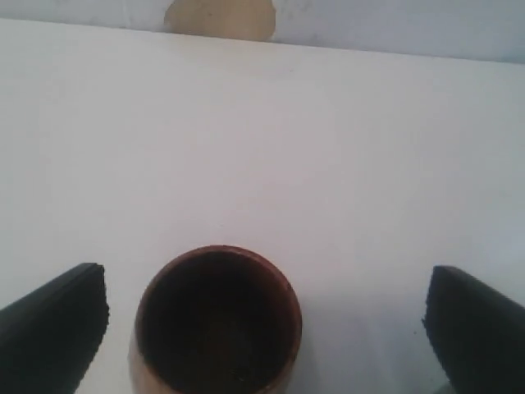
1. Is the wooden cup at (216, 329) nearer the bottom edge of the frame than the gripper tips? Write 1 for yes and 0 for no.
1
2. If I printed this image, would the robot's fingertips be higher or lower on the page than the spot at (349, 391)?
higher
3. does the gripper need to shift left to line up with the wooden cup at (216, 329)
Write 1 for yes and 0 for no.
1
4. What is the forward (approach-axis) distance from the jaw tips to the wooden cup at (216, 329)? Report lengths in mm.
82
